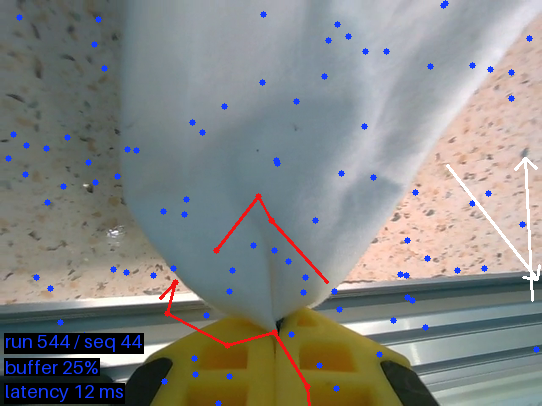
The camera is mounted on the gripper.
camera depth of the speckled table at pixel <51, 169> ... 9.1 centimeters
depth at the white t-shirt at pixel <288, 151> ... 9.3 centimeters
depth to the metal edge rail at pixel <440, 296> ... 16.8 centimeters
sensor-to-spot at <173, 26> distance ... 8.0 centimeters
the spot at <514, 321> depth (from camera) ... 19.5 centimeters
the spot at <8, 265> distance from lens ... 9.8 centimeters
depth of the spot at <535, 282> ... 19.4 centimeters
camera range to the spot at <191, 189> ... 9.0 centimeters
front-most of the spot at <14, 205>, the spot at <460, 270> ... The spot at <14, 205>
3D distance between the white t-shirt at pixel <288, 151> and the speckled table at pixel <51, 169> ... 6.6 centimeters
